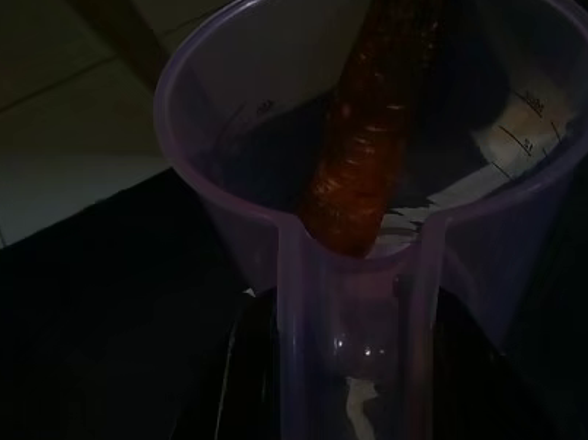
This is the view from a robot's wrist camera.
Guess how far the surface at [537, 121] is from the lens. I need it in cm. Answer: That's 14.3 cm.
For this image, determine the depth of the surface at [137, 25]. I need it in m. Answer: Roughly 0.457 m from the viewpoint.
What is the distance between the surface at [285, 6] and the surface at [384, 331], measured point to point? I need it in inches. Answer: Approximately 3.2 in.
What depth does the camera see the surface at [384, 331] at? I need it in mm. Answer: Close to 96 mm.
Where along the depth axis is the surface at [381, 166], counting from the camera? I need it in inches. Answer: It's about 5.0 in away.
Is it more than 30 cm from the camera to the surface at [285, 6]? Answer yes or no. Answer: no
